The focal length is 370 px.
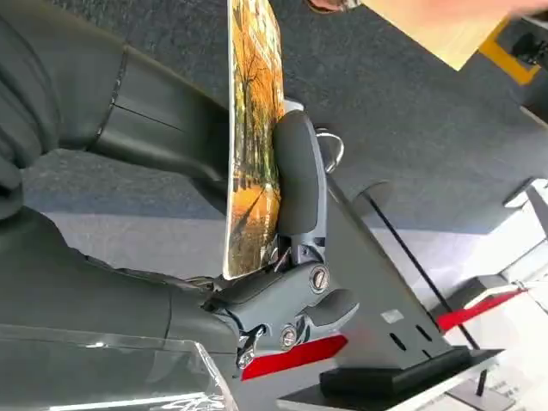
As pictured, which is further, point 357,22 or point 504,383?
point 504,383

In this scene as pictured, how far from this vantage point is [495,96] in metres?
1.91

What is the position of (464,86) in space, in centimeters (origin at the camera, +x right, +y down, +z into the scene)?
(90.6, -56.5, 173.9)

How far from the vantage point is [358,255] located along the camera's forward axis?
1063mm

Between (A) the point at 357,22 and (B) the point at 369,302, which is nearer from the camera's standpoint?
(B) the point at 369,302

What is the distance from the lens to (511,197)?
3.00 m

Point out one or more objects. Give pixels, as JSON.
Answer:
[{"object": "card", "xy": [252, 138]}]

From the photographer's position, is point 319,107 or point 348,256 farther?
point 319,107

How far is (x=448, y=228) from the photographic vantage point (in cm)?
294.8

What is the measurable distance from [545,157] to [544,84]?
94.3cm

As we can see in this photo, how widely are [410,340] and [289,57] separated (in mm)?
940

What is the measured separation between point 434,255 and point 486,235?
2.026 feet

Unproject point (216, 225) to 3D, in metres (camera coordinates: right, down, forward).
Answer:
(-0.274, 0.097, 1.792)

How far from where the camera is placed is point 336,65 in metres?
1.35

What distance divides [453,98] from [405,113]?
281 mm

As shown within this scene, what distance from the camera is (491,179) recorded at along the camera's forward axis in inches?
102.11

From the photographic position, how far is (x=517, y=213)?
3358 millimetres

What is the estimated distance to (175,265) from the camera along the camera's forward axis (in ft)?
6.27
